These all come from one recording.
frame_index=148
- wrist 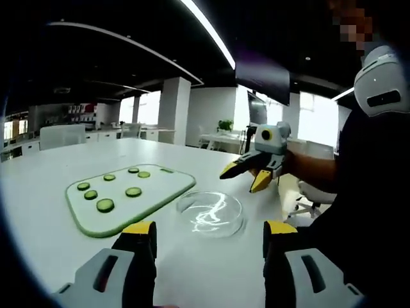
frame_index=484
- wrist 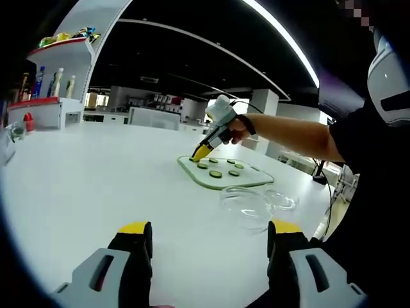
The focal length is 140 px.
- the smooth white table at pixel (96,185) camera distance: 0.16 m
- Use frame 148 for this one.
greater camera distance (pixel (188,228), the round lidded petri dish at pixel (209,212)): the round lidded petri dish at pixel (209,212)
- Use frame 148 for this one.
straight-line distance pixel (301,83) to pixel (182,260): 5.01 m
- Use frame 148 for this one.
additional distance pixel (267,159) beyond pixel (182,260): 0.20 m
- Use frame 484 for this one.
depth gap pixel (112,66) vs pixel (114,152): 2.89 m
